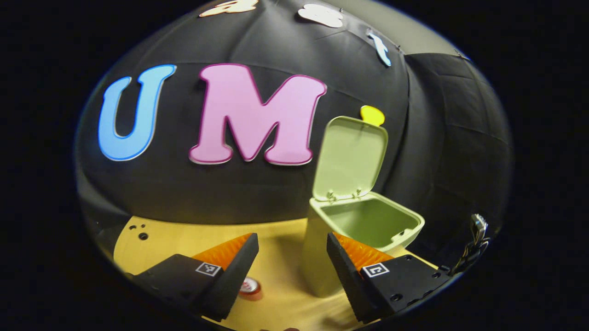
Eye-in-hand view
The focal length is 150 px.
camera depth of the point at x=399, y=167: 67.2 centimeters.
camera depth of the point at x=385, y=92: 49.6 centimeters.
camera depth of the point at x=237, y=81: 30.2 centimeters.
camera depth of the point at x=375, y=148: 32.5 centimeters.
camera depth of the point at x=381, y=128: 30.2 centimeters.
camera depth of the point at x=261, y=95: 34.5 centimeters.
